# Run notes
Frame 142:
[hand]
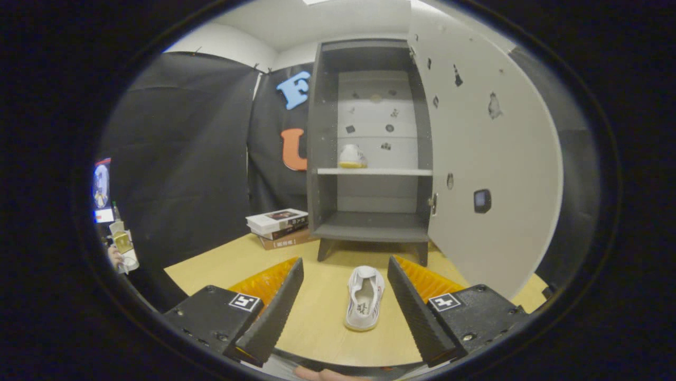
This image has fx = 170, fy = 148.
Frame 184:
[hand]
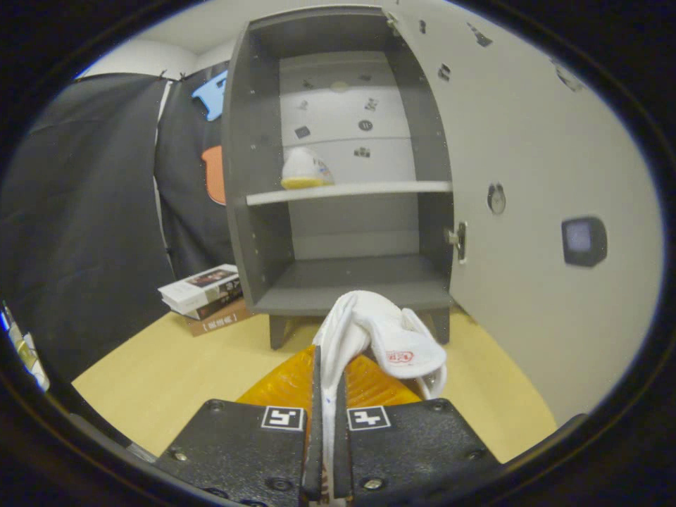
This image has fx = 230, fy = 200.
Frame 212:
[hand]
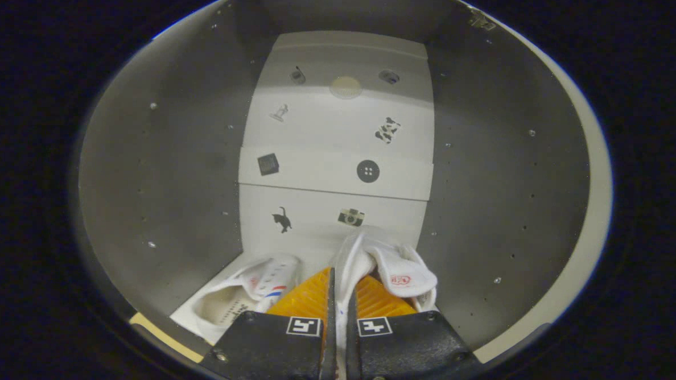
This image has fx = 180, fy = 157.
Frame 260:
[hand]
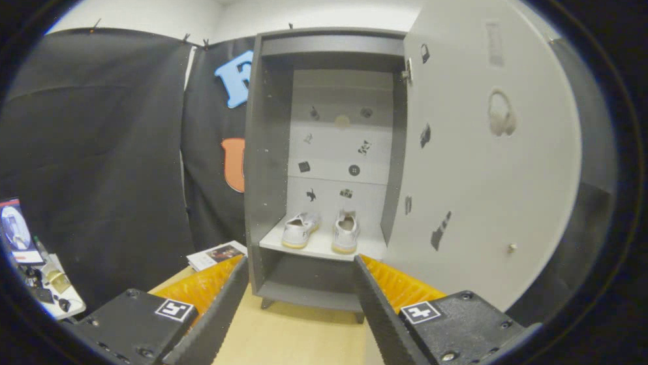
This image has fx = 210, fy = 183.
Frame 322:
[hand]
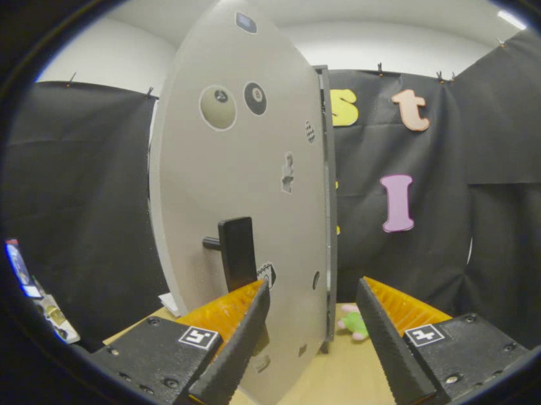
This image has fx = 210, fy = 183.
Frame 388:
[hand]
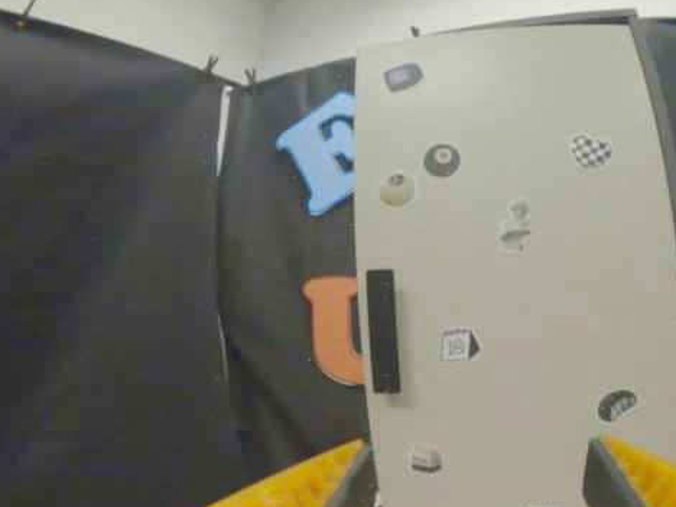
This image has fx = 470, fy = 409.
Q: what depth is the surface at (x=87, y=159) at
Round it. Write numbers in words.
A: One hundred four centimetres.
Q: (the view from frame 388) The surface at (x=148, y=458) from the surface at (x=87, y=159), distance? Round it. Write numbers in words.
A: Eighty-five centimetres.
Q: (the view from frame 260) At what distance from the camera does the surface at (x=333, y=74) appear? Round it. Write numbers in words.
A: Sixty-six centimetres.
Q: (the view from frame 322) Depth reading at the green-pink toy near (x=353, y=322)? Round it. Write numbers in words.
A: Sixty-two centimetres.
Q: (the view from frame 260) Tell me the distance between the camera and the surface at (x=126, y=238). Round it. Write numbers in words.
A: Sixty-five centimetres.
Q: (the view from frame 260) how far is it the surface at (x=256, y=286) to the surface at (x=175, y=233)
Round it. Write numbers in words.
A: Seventy-six centimetres.
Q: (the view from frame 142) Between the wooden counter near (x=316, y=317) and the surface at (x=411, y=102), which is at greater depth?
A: The surface at (x=411, y=102).
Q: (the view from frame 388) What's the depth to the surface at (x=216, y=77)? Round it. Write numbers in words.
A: One hundred thirty-six centimetres.
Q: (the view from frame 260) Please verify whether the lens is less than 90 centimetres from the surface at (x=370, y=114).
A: Yes.
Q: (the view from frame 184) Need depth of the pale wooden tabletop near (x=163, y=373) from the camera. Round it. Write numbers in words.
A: Twenty-nine centimetres.
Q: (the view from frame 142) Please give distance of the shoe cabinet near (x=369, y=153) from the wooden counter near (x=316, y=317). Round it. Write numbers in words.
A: Seventy centimetres.
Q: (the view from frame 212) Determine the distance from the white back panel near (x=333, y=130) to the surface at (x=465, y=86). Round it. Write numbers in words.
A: Twenty-four centimetres.
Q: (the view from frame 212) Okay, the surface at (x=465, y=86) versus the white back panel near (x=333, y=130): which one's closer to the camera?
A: The surface at (x=465, y=86).
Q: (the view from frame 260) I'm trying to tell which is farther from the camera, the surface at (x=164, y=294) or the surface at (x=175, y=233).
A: The surface at (x=175, y=233).
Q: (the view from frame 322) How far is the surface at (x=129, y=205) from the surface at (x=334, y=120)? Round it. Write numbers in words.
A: One hundred twenty-four centimetres.
